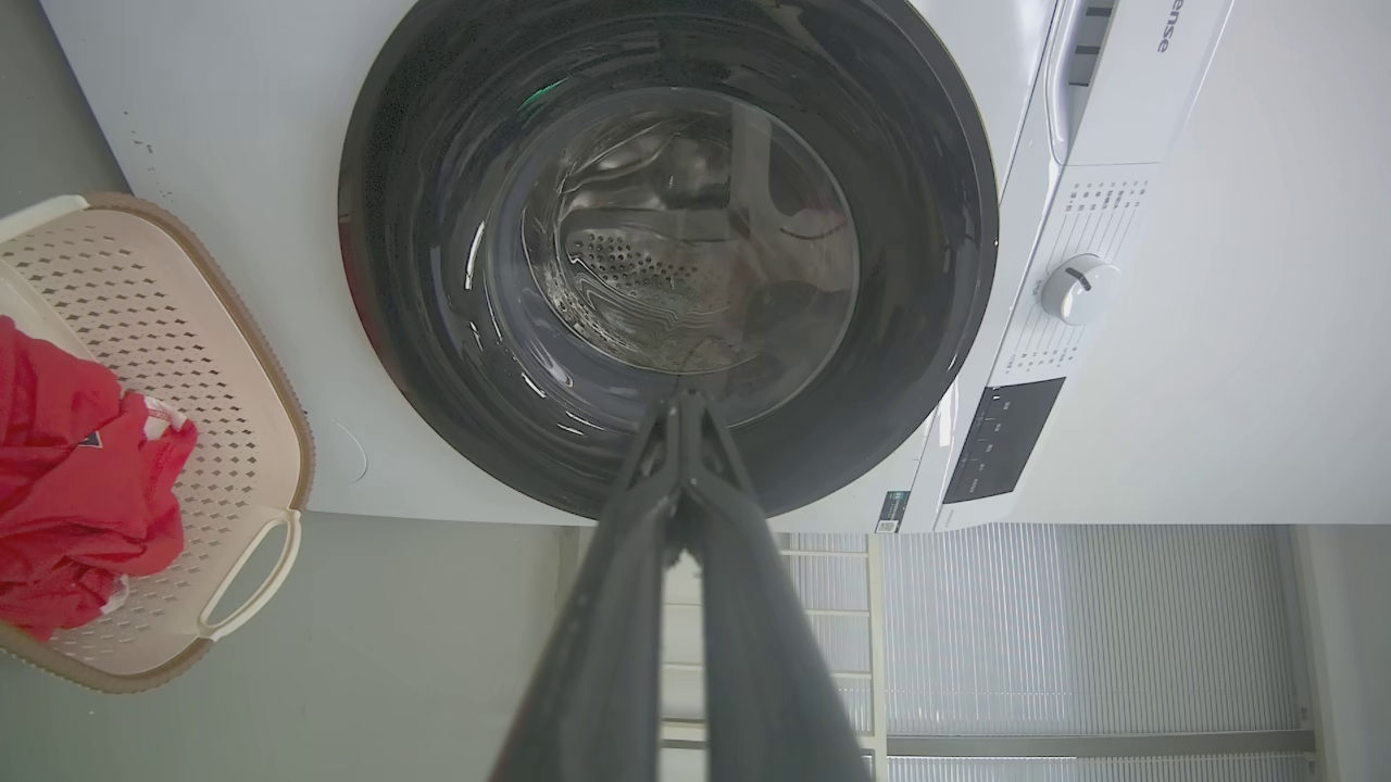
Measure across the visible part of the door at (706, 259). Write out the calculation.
Physical size ≈ 49.2 cm
Edges: (343, 259), (994, 259)
Size in the image = 994 - 343 = 651 px
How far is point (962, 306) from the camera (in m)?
0.41
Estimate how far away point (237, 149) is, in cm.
40.1
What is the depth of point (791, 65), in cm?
34.2
